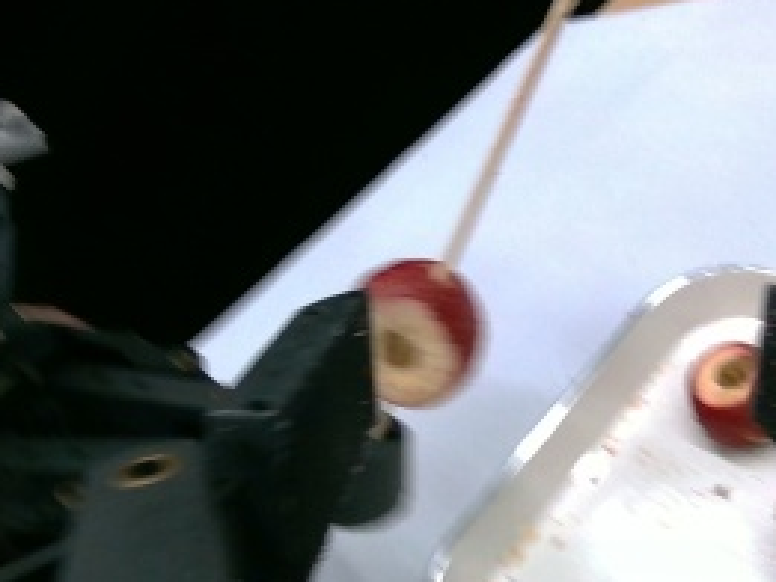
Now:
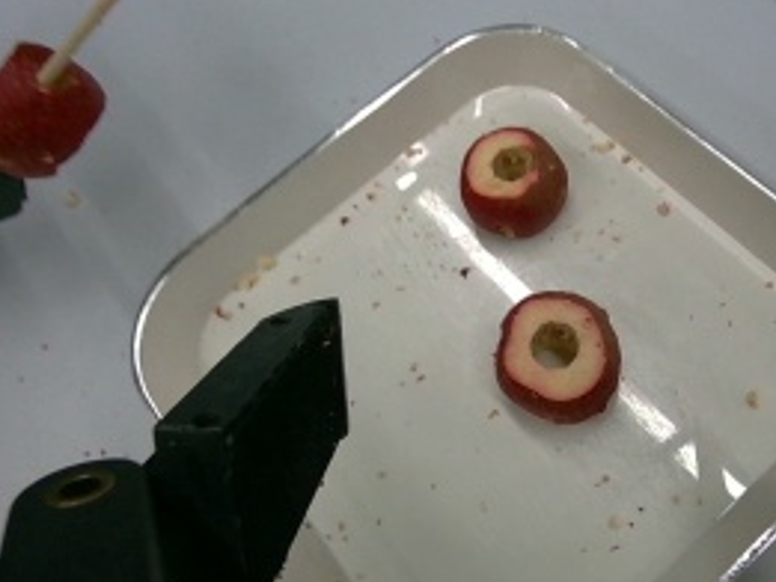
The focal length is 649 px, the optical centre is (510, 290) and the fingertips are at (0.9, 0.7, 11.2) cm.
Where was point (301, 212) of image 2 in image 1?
[553, 482]
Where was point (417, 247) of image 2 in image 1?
[668, 483]
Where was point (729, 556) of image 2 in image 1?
out of view
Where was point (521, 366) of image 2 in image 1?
out of view
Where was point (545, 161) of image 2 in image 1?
[761, 362]
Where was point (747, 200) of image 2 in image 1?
out of view
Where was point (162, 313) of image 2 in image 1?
out of view
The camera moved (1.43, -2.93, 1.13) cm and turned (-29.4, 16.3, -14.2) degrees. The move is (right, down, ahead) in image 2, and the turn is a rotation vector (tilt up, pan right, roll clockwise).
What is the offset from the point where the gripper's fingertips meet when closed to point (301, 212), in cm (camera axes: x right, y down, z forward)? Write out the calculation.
In image 1: (553, 482)
Lens distortion: small
Corrected for the turn = (553, 482) rotated by (29.4, -16.3, 14.2) degrees = (358, 124)
Shift in y = 124 - 212 = -88 px
Pixels from centre = 124 - 290 = -166 px
Depth = (focal length * move down - pixels from centre * move ahead) / shift = (649 * (-2.93) - (-166) * 1.13) / (-88) = (-1901.57 - (-187.58)) / (-88) = -1713.99 / (-88) = 19.5 cm
Right of the camera = (x - centre x) * depth / focal length = (301 - 510) * 19.5 / 649 = -6.3 cm
Down from the camera = (y - centre y) * depth / focal length = (212 - 290) * 19.5 / 649 = -2.3 cm
Offset = (right, down, depth) - fingertips = (-6.3, -2.3, 19.5) - (0.9, 0.7, 11.2) = (-7.2, -3.0, 8.3) cm
Between the fingers? no
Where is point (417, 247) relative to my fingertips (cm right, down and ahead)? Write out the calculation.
In image 1: (668, 483)
Lens distortion: small
Corrected for the turn = (668, 483) rotated by (29.4, -16.3, 14.2) degrees = (468, 151)
Shift in y = 151 - 247 = -96 px
Pixels from centre = 151 - 290 = -139 px
Depth = (focal length * move down - pixels from centre * move ahead) / shift = (649 * (-2.93) - (-139) * 1.13) / (-96) = (-1901.57 - (-157.07)) / (-96) = -1744.5 / (-96) = 18.2 cm
Right of the camera = (x - centre x) * depth / focal length = (417 - 510) * 18.2 / 649 = -2.6 cm
Down from the camera = (y - centre y) * depth / focal length = (247 - 290) * 18.2 / 649 = -1.2 cm
Offset = (right, down, depth) - fingertips = (-2.6, -1.2, 18.2) - (0.9, 0.7, 11.2) = (-3.5, -1.9, 7.0) cm
Between the fingers? no
